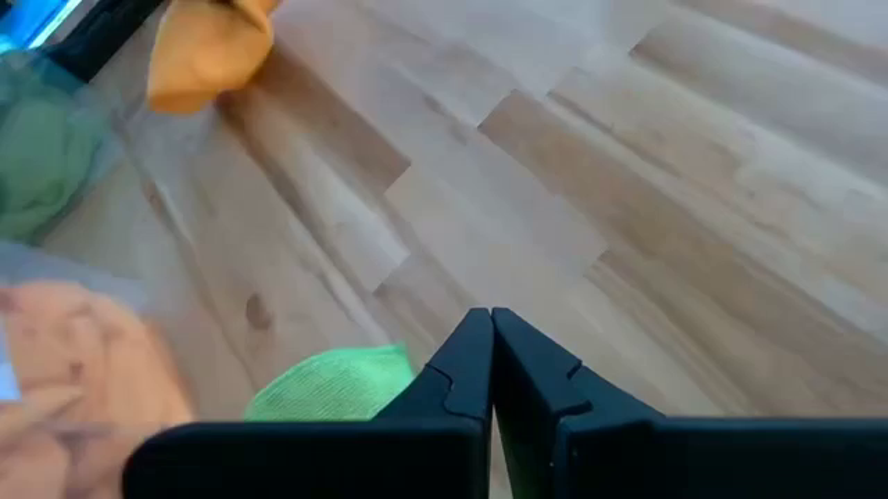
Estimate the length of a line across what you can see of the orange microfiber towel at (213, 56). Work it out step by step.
True size ≈ 9.3 cm
Endpoints: (151, 56), (265, 56)
Size in pixels = 265 - 151 = 114 px
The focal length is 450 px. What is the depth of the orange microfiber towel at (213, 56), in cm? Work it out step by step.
Distance = focal length * true size / size in pixels = 450 * 9.3 / 114 = 36.7 cm
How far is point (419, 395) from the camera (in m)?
0.06
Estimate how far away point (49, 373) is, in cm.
23.2
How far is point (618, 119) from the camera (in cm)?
25.9
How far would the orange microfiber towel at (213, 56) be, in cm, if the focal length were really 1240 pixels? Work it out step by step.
Distance = focal length * true size / size in pixels = 1240 * 9.3 / 114 = 101.2 cm
